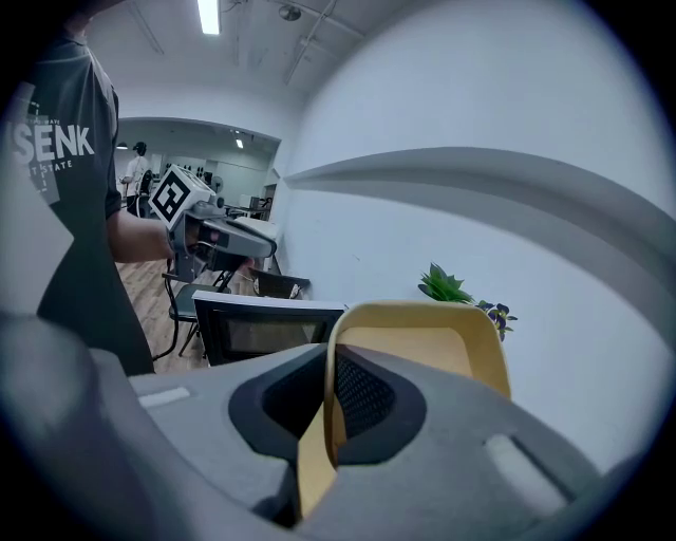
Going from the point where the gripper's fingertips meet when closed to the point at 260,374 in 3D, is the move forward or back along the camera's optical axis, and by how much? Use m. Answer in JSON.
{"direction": "back", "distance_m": 0.043}

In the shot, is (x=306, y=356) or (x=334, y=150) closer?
(x=306, y=356)

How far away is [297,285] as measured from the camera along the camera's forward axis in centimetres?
121.9

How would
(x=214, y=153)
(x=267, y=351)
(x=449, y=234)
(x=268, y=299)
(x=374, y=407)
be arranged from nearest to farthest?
(x=374, y=407) < (x=268, y=299) < (x=267, y=351) < (x=449, y=234) < (x=214, y=153)

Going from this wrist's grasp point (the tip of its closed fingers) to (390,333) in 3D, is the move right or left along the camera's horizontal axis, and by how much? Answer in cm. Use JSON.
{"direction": "right", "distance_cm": 5.7}

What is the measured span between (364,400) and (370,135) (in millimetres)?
889

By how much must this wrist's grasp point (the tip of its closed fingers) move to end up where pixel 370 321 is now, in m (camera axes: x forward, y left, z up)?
(0.032, -0.037, 0.005)

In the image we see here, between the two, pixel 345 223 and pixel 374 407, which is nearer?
pixel 374 407

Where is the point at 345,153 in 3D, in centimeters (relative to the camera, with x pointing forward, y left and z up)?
(77.8, -4.8, 64.3)

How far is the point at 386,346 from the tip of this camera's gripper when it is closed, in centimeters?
6.2

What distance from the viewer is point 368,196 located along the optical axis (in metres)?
0.84

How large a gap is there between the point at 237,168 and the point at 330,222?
183.21 inches

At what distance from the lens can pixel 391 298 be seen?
0.68 meters

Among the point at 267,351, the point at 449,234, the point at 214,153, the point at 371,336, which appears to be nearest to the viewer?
the point at 371,336

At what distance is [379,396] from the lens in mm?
63

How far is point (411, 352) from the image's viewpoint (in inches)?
5.31

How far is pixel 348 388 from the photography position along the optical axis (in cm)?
8.6

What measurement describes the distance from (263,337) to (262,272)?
0.79 meters

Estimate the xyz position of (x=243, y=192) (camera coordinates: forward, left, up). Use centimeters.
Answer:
(404.8, 276.5, 224.3)

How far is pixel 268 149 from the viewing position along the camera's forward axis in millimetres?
3869

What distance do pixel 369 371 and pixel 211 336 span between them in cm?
39.2

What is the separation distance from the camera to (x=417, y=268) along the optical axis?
0.58 meters

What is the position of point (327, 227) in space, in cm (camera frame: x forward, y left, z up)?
(121.8, 7.3, 32.1)

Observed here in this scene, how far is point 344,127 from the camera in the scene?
0.81 metres

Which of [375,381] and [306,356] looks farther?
[306,356]

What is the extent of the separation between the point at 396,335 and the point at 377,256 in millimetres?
652

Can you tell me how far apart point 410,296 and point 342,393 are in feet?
1.91
